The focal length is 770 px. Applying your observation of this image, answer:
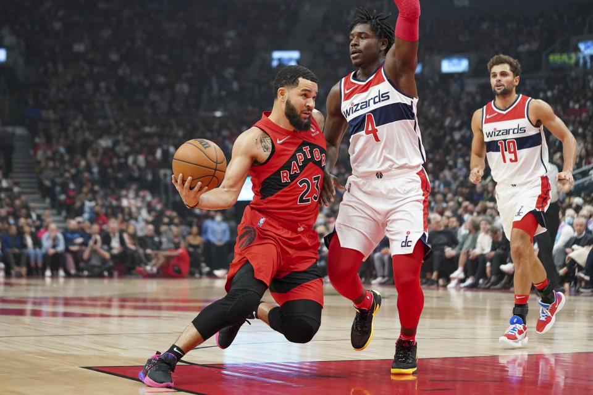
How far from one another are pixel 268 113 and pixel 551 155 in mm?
13903

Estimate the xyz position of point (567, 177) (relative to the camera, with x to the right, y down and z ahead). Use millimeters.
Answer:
(2124, -157, 6027)

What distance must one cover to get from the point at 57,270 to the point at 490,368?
14955 millimetres

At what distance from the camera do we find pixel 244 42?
32312 mm

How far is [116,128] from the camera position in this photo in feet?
90.7

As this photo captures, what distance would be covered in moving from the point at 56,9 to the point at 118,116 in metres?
6.42

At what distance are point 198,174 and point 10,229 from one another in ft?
49.5

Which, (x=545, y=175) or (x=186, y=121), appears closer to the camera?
(x=545, y=175)

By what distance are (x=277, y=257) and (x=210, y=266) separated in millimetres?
14706

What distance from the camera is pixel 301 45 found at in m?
32.1

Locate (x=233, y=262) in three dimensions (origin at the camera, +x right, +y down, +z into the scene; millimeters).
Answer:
(-367, 378, 4453)

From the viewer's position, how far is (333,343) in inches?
229

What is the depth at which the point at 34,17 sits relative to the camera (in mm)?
30906

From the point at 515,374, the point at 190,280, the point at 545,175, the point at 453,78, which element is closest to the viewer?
the point at 515,374

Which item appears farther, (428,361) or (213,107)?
(213,107)

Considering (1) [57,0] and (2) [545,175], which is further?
(1) [57,0]

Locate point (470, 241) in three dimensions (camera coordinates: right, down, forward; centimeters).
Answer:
(310, 79, 1371)

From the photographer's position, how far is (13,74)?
2922 cm

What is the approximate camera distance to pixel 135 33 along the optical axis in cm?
3209

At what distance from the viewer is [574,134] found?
18.6 metres

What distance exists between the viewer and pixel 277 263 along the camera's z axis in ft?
14.4

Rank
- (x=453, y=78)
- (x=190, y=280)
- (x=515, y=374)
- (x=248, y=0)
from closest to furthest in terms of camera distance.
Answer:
(x=515, y=374) → (x=190, y=280) → (x=453, y=78) → (x=248, y=0)

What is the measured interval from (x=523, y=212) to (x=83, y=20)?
28578 mm
